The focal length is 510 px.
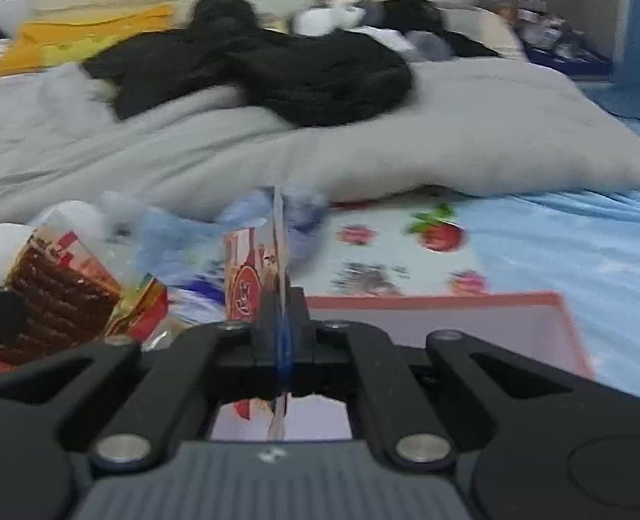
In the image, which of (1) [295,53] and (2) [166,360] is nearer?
(2) [166,360]

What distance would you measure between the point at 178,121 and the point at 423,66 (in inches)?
23.07

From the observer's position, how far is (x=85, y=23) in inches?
63.33

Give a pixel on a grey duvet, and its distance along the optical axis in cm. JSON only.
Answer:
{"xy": [198, 145], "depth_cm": 76.8}

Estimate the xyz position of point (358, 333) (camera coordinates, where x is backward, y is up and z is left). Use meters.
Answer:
(-0.100, -0.015, -0.008)

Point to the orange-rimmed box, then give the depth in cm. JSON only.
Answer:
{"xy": [474, 301], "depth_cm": 45.8}

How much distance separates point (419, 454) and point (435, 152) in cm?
73.5

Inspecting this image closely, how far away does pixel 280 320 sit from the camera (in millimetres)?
111

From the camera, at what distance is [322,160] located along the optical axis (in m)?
0.751

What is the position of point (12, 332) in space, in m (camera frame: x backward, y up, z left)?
(-0.172, -0.032, 0.118)

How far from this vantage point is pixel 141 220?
2.208 feet

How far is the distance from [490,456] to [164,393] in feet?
0.152

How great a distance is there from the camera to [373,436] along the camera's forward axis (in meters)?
0.067

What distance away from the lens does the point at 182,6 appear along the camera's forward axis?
168.9cm

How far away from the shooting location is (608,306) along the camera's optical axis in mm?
575

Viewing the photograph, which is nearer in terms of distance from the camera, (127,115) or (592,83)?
(127,115)

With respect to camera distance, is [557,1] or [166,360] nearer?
[166,360]

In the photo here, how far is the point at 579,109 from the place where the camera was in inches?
34.68

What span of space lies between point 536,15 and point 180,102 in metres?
1.619
